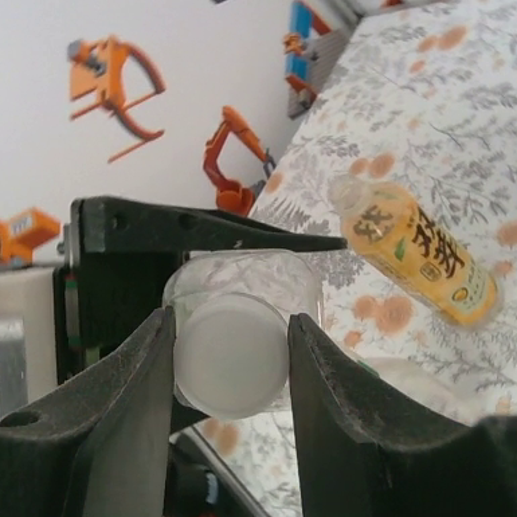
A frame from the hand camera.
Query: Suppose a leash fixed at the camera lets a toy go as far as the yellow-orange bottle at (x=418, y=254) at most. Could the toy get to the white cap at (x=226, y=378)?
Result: yes
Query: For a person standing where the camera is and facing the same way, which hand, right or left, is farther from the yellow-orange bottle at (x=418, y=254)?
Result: left
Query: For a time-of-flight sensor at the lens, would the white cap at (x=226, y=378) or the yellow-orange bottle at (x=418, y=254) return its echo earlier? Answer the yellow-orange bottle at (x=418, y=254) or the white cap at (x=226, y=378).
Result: the white cap
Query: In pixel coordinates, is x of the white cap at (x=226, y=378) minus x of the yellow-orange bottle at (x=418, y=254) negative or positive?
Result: negative
